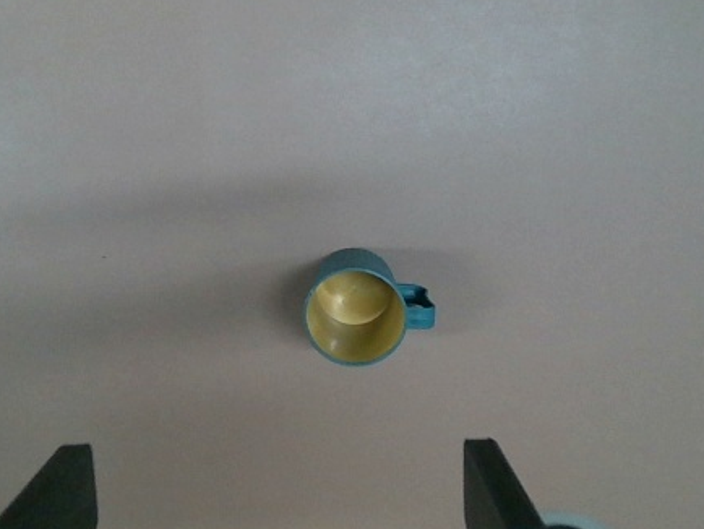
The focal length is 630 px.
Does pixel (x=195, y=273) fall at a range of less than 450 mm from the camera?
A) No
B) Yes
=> A
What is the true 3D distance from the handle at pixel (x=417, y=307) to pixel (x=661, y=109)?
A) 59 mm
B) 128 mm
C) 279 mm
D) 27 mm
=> C
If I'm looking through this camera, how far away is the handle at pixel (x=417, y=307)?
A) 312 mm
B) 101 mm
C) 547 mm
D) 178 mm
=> C
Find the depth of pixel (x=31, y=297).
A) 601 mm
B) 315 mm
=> A
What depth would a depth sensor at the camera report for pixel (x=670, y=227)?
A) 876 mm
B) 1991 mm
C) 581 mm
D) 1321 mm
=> C
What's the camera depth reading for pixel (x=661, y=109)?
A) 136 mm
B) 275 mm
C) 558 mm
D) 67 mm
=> C
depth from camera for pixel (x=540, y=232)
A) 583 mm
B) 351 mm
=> A
